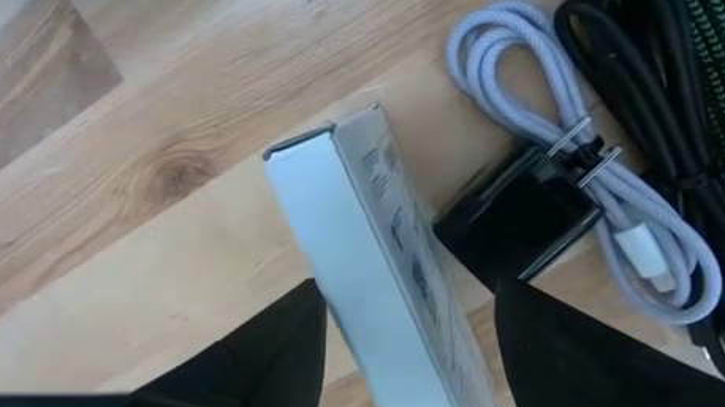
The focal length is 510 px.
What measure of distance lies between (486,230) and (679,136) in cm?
6.2

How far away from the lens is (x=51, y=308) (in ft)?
0.648

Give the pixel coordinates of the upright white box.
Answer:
(382,303)

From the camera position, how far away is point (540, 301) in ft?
0.298

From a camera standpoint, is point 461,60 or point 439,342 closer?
point 439,342

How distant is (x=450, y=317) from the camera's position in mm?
138

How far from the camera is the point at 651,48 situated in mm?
144

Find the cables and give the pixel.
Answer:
(697, 129)

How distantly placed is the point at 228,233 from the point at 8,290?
0.302 feet

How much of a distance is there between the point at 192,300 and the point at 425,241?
0.098 metres

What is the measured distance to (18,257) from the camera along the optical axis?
194 millimetres

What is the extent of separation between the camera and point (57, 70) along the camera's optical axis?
17.6 cm

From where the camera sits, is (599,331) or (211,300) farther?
(211,300)

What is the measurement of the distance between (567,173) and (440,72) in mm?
51

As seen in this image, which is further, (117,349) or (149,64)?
(117,349)

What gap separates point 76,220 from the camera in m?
0.188

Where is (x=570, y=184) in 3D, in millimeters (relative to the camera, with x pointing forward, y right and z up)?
(140, 57, 5)

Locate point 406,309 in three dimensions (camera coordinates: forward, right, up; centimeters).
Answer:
(9.4, 0.8, -1.9)

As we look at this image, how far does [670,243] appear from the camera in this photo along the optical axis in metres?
0.148
